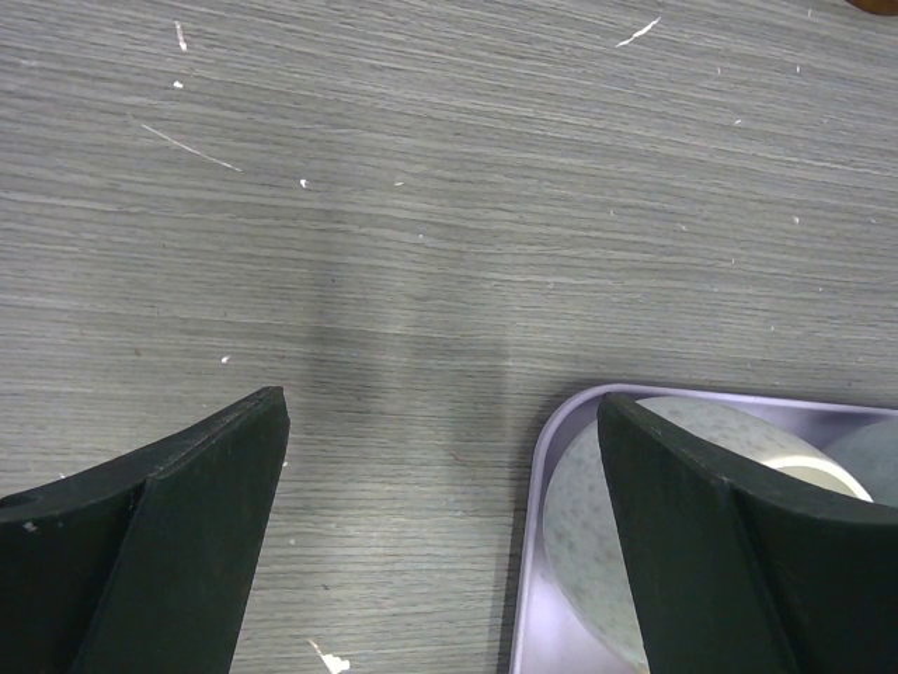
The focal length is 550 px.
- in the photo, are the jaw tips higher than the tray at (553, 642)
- Yes.
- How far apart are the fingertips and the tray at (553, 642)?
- My estimate: 0.145 metres.
